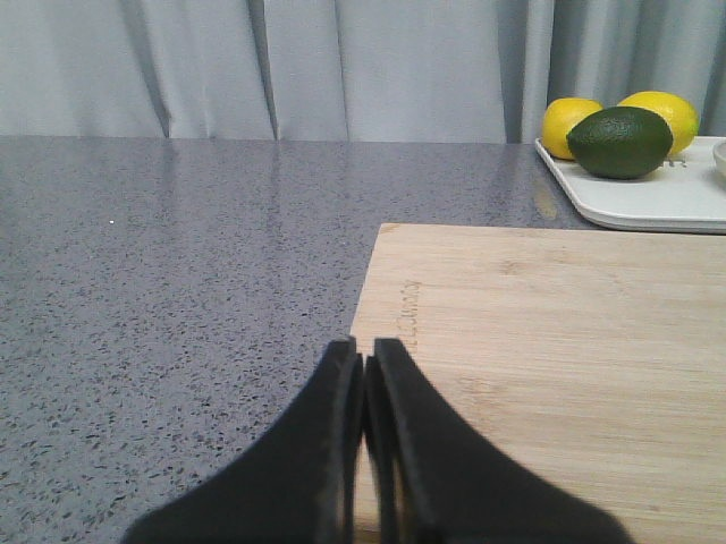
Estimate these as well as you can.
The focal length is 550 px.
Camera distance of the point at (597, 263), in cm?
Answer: 32.4
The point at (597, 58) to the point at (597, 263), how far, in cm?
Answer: 40.3
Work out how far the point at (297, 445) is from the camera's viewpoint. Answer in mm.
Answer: 76
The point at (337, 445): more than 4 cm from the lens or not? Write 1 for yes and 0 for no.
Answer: 1
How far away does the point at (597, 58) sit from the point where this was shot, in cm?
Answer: 63.4
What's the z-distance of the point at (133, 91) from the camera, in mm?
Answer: 673
